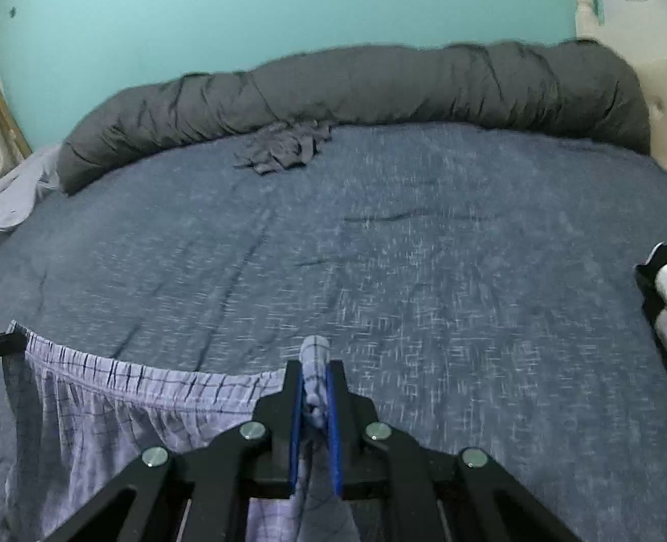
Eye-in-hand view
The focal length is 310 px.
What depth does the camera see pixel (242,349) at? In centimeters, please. Close to 26.7 cm.
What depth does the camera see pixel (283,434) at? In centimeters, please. Close to 7.9 cm.
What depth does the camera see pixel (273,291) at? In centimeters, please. Close to 31.5 cm.
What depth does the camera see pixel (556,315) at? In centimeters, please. Close to 24.3 cm.
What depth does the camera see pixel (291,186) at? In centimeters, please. Close to 48.0 cm.
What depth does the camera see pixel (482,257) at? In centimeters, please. Close to 31.2 cm.
